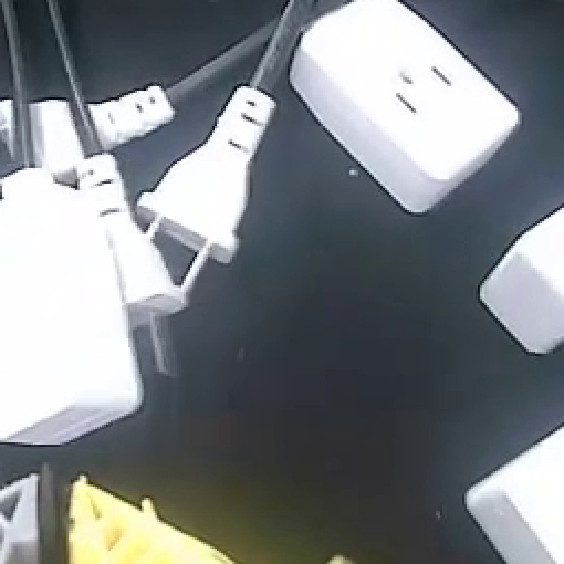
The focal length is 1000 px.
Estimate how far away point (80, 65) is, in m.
0.243
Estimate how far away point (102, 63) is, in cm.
24.4
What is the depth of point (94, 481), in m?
0.212
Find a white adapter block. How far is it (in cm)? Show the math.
Pixel: (390, 87)
Edge pixels: (322, 19), (473, 170)
Span in pixels = sqrt((473 - 322)^2 + (170 - 19)^2) = 214 px
True span ≈ 5.0 cm
Distance from the camera = focal length * true span / span in pixels = 1000 * 5.0 / 214 = 23.4 cm
